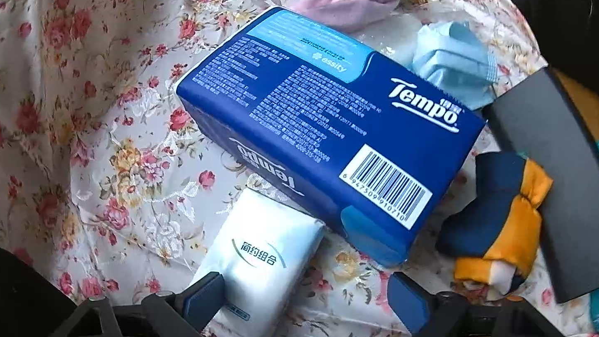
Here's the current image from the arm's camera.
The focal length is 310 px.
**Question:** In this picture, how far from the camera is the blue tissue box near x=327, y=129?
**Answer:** roughly 14.2 cm

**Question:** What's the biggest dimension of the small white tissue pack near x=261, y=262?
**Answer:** roughly 6.9 cm

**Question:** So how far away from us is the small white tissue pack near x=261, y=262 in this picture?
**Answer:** roughly 14.5 cm

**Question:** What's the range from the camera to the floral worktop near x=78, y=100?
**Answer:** roughly 20.8 cm

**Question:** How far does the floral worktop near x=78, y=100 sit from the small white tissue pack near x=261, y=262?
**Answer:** roughly 22.8 cm

